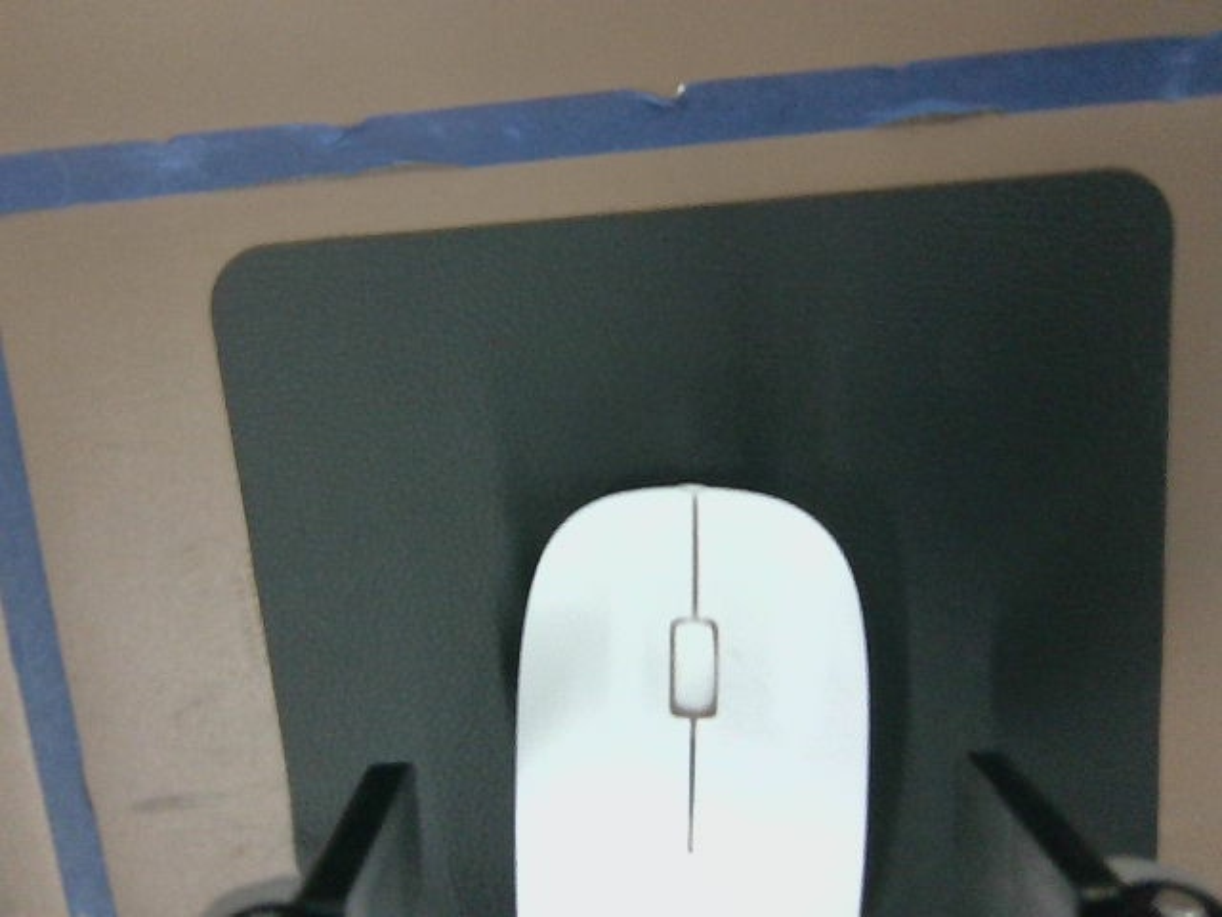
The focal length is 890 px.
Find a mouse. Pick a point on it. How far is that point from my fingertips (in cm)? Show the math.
Where the fingertips would meet: at (680, 778), depth ≈ 16.0 cm
Mouse: at (694, 763), depth ≈ 14.4 cm
Forward = object depth − fingertip depth = 14.4 − 16.0 = -1.6 cm
Right of the fingertips ≈ 0.1 cm
Down from the fingertips ≈ -0.8 cm
Distance = √(forward² + right² + down²) = √((-1.6)² + 0.1² + (-0.8)²) = 1.8 cm
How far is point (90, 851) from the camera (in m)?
0.179
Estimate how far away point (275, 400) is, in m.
0.160
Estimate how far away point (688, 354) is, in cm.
15.5
